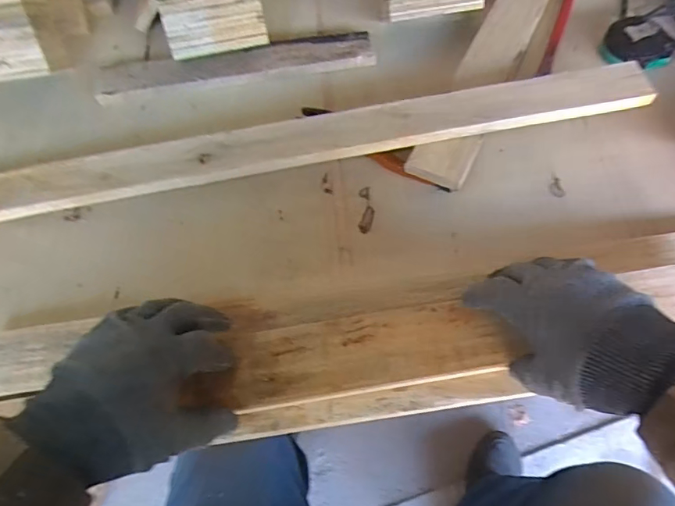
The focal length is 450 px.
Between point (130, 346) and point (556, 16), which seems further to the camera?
point (556, 16)

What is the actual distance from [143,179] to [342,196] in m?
0.222

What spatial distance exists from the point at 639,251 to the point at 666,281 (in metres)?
0.052

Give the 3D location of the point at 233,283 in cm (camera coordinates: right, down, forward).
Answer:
(-10.5, 3.1, 45.6)

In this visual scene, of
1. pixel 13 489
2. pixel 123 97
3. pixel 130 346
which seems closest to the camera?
pixel 13 489

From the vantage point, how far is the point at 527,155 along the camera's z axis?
0.505 m

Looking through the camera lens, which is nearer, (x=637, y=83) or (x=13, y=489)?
(x=13, y=489)

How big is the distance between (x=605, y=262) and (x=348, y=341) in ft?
0.868

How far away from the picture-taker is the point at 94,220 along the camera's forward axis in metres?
0.513

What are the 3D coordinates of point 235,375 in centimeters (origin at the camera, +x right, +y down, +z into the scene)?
(-8.6, 10.3, 37.7)

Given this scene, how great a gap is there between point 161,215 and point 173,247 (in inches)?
1.61

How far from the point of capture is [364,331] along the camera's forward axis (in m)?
0.388

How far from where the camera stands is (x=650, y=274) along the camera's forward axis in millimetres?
396

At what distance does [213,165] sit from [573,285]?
0.370 metres

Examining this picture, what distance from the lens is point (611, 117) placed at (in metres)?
0.511

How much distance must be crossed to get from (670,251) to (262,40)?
0.514 metres

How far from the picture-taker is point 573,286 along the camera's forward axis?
1.013 ft

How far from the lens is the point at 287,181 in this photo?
0.511m

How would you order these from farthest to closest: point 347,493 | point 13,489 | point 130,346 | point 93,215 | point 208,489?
point 347,493, point 93,215, point 208,489, point 130,346, point 13,489

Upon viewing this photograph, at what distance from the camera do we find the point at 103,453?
0.275 metres

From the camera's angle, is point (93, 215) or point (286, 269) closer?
point (286, 269)

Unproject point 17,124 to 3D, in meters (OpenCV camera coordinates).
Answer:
(-0.423, -0.170, 0.594)

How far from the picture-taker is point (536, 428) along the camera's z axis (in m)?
0.940
